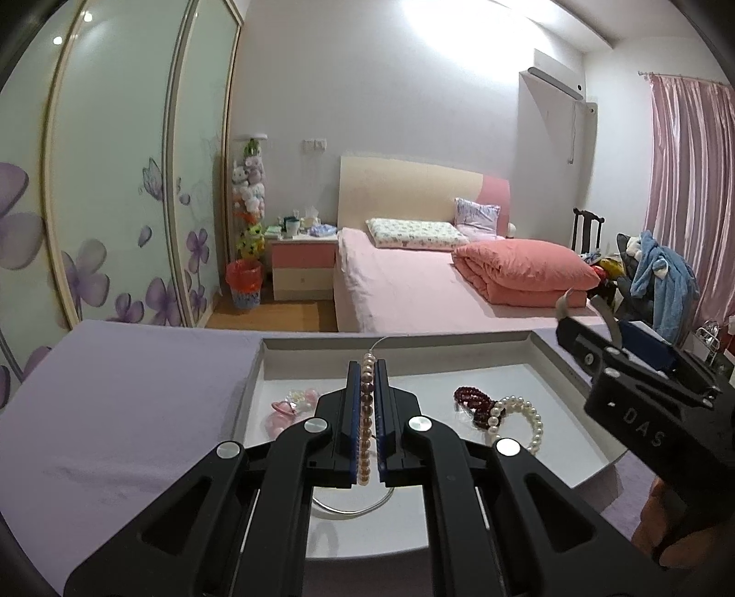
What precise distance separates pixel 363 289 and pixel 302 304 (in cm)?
86.6

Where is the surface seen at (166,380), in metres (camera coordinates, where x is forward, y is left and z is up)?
(0.231, 0.208, -0.085)

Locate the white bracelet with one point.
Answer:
(518, 422)

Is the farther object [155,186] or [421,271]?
[421,271]

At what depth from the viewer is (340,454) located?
69mm

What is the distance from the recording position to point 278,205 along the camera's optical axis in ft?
6.508

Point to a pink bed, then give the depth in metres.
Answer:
(414, 285), 1.273 metres

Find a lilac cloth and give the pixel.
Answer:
(115,404)

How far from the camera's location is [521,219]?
2338 millimetres

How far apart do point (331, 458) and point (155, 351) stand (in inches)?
12.46

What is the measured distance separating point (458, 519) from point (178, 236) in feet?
5.069

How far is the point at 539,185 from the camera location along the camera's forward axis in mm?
2222

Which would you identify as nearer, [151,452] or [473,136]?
[151,452]

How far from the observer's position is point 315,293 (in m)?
1.971

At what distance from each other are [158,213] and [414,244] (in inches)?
58.01

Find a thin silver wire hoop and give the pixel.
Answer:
[348, 505]

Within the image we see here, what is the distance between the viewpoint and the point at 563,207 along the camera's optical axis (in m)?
2.352

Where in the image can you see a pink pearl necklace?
[366, 414]

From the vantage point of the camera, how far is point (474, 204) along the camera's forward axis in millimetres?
2074

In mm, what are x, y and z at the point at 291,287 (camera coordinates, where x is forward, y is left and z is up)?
(1936, 530, 79)

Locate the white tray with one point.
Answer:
[565, 370]

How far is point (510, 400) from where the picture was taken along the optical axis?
238 millimetres

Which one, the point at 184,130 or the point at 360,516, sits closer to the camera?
the point at 360,516
